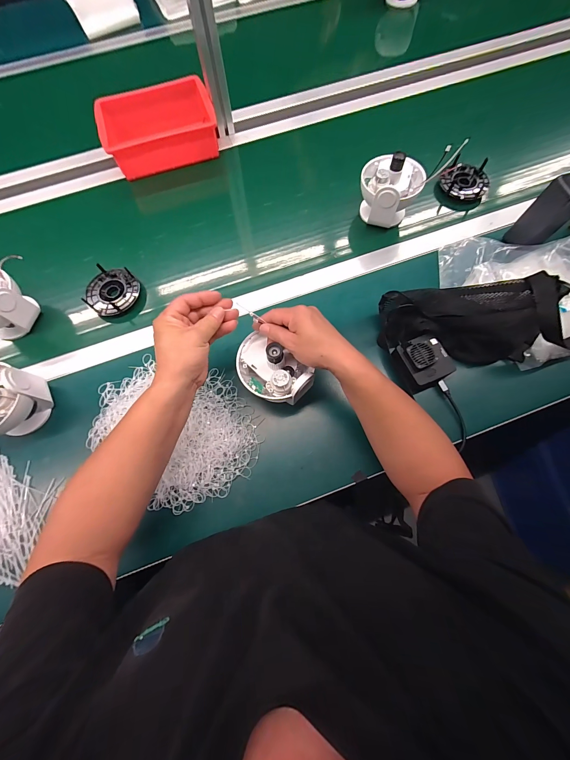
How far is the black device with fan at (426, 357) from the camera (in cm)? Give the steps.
Edge pixels: (414, 338), (439, 381)
Physical span ≈ 8.3 cm
Span in pixels = √((439 - 414)² + (381 - 338)²) = 50 px
Focal length ≈ 280 px
Depth = focal length · physical span / span in pixels = 280 · 8.3 / 50 = 46.5 cm
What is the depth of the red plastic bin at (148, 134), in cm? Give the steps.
Edge pixels: (100, 142), (214, 114)
Physical span ≈ 26.8 cm
Span in pixels = √((214 - 100)² + (142 - 114)²) = 117 px
Depth = focal length · physical span / span in pixels = 280 · 26.8 / 117 = 64.1 cm
